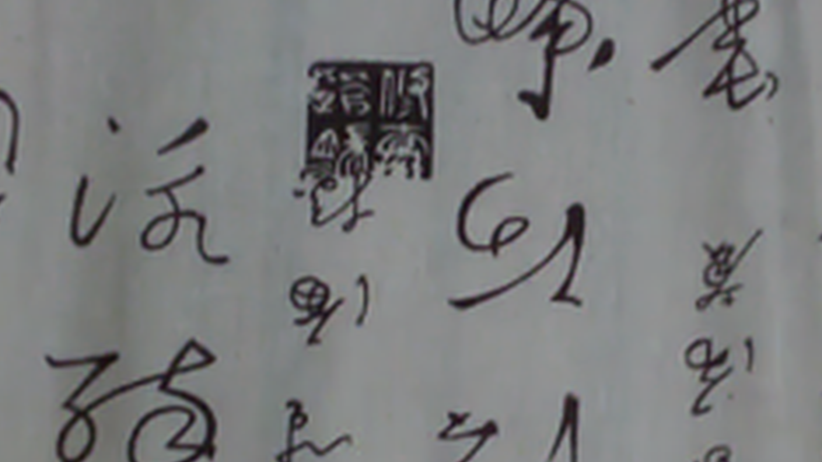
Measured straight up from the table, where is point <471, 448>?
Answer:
It's 0.0 centimeters up.
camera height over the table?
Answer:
The camera is at 37.7 centimeters.
